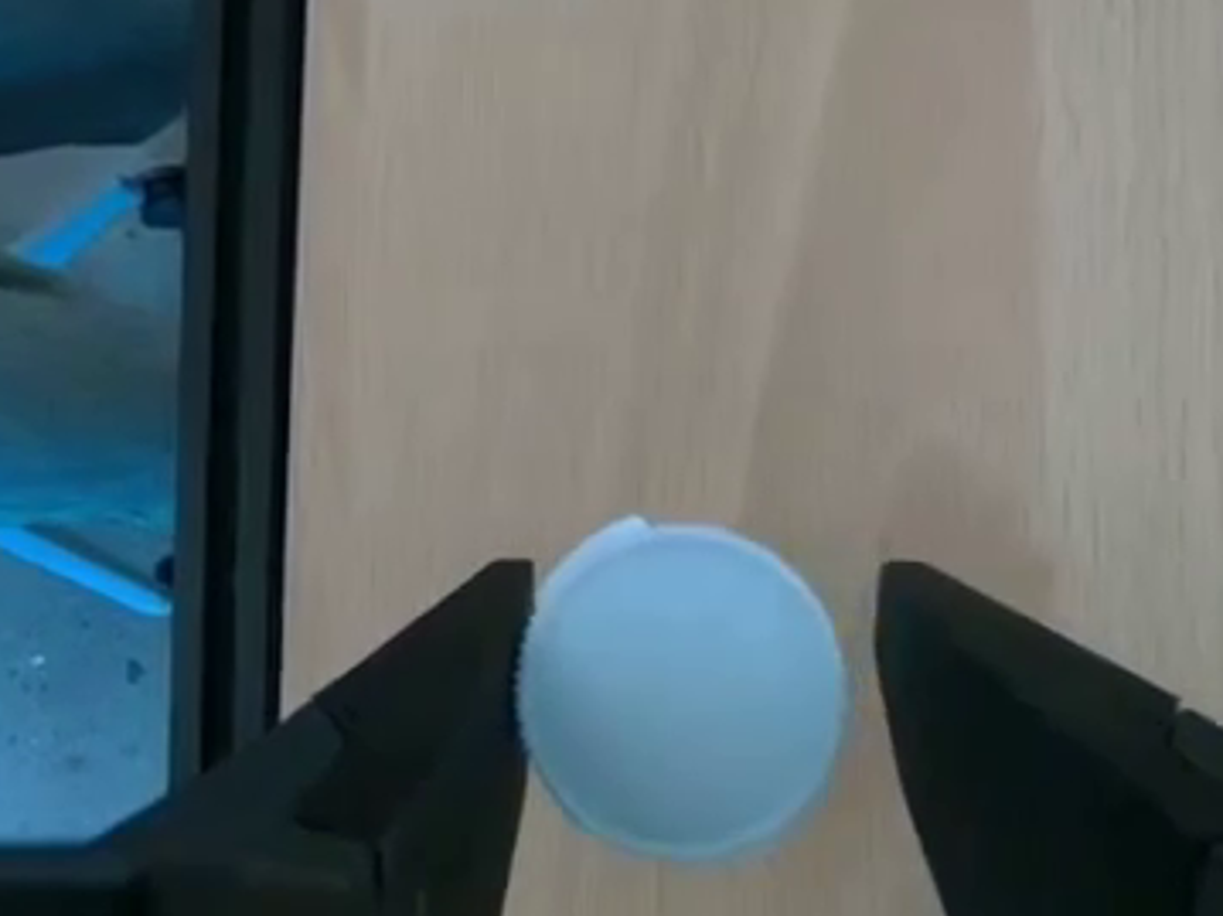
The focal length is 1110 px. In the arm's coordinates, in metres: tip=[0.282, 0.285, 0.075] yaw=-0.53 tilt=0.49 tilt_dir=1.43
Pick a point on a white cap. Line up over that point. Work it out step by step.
White cap: pixel (679, 662)
Going straight down, the gripper lands at: (715, 593)
Gap right in the picture ~ 0.000 m
Gap up in the picture ~ -0.004 m
Picture right, in the arm's axes = (cos(yaw), sin(yaw)) = (cos(-0.53), sin(-0.53)) = (0.863, -0.506)
Picture up, in the arm's axes = (-sin(yaw), cos(yaw)) = (0.506, 0.863)
Move = gap right * picture right + gap up * picture up = 0.000 * (0.863, -0.506) + (-0.004) * (0.506, 0.863) = (-0.002, -0.003) m
Target = tip + move = (0.282, 0.285) + (-0.002, -0.003) = (0.280, 0.282) m
Length of the move = sqrt((-0.002)**2 + (-0.003)**2) = 0.004 m
Lined up before the move (within 0.02 m)? 0.004 < 0.02, so yes
